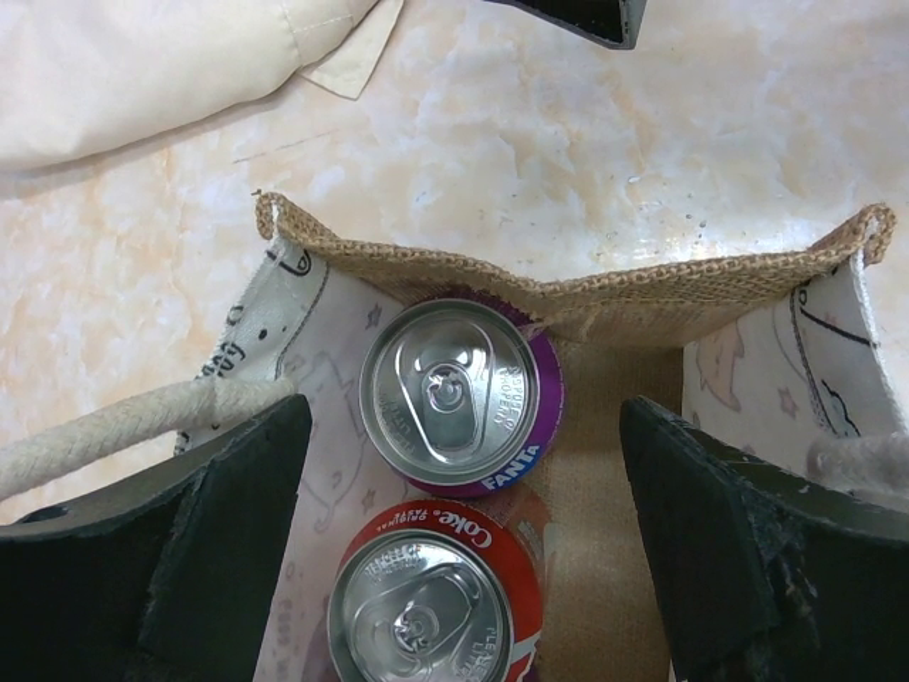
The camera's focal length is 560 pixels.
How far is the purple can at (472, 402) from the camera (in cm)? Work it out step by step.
Actual size ≈ 5.8 cm
Opposite edges: (384, 331), (540, 457)
Size in pixels = √((540 - 384)² + (457 - 331)²) = 201 px
Depth = focal length × actual size / size in pixels = 560 × 5.8 / 201 = 16.2 cm
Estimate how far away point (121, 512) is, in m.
0.075
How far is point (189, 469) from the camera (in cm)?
9.5
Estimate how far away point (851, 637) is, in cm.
6.3
